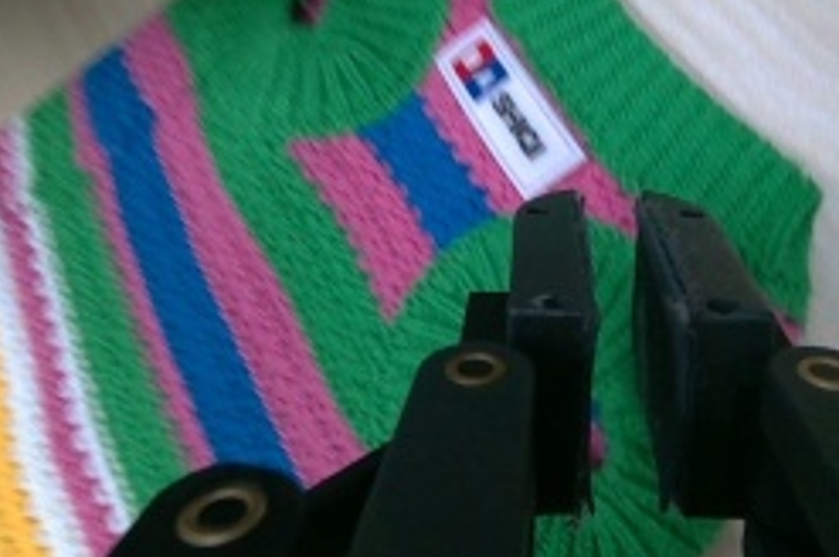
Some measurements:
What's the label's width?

1.5 centimeters

